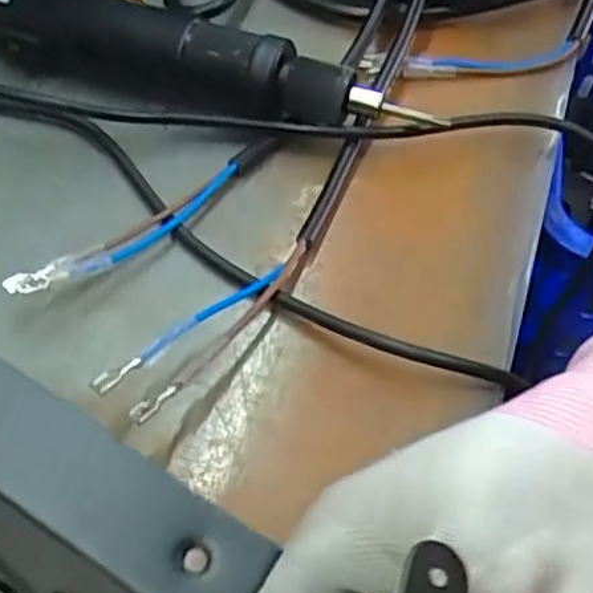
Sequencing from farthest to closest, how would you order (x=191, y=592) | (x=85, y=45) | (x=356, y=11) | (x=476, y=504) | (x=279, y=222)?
(x=356, y=11) > (x=85, y=45) > (x=279, y=222) > (x=476, y=504) > (x=191, y=592)

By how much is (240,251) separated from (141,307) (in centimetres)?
4.8

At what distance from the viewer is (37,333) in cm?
29.6

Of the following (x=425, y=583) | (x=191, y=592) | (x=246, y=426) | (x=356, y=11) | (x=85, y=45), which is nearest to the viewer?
(x=191, y=592)

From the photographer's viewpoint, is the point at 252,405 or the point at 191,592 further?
the point at 252,405

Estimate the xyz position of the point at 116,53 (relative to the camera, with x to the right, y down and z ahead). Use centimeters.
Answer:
(-8.9, -12.0, 36.1)

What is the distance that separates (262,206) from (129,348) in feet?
0.304

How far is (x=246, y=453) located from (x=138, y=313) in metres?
0.074

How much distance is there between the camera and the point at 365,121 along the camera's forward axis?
1.111 ft

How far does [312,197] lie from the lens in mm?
339

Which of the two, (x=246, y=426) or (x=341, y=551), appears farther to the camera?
(x=246, y=426)

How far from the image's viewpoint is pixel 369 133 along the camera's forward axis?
1.118 feet

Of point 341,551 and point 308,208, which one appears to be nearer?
point 341,551

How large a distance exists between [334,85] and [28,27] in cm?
16.2

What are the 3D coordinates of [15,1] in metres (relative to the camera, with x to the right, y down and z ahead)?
(-0.142, -0.148, 0.364)

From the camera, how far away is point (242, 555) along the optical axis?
97 millimetres

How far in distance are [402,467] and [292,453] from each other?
3.72 inches

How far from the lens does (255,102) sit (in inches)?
13.76

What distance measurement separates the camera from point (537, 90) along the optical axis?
39.5cm

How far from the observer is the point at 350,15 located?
405mm

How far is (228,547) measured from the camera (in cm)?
9.7

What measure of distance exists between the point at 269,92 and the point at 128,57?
2.98 inches

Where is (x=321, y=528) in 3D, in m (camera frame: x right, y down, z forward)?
(0.006, 0.052, 0.166)
